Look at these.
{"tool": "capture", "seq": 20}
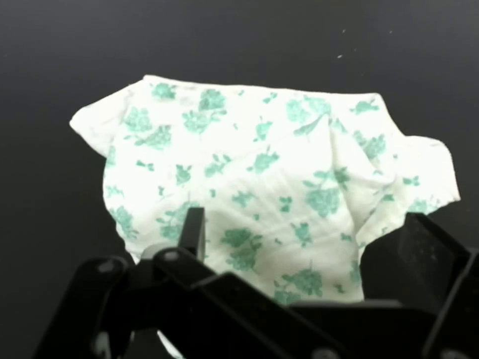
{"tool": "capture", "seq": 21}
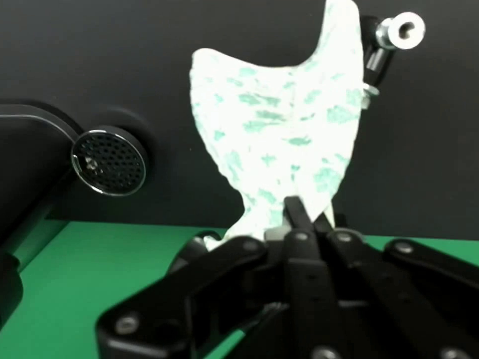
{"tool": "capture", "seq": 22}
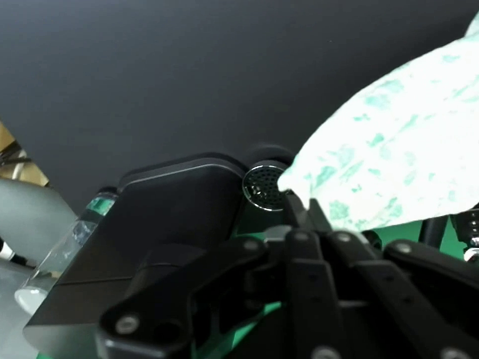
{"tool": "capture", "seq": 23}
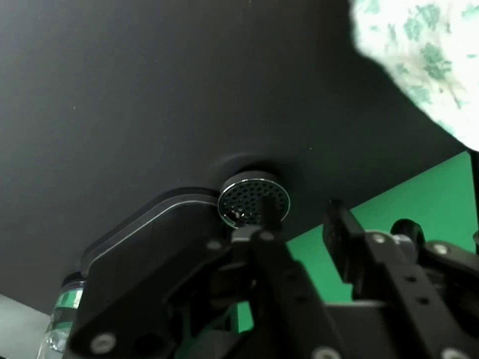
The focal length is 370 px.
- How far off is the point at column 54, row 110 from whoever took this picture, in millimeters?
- I'd estimate 394mm.
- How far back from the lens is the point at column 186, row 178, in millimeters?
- About 464mm.
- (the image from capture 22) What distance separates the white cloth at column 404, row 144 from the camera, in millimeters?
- 171mm or so.
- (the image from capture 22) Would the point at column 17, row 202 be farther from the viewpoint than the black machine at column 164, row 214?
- Yep
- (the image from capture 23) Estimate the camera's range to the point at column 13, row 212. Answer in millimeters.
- It's 484mm away.
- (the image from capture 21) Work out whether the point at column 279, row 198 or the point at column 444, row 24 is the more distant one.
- The point at column 444, row 24 is the more distant one.
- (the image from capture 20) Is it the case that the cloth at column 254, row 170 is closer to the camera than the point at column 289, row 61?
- Yep
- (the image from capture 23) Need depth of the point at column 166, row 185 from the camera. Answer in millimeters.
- The depth is 471mm.
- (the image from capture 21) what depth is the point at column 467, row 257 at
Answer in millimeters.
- Close to 491mm.
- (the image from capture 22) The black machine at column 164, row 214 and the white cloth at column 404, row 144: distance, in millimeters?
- Approximately 419mm.
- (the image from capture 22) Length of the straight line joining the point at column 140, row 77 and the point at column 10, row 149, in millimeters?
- ~1043mm
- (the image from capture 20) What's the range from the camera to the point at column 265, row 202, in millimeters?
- Looks like 164mm.
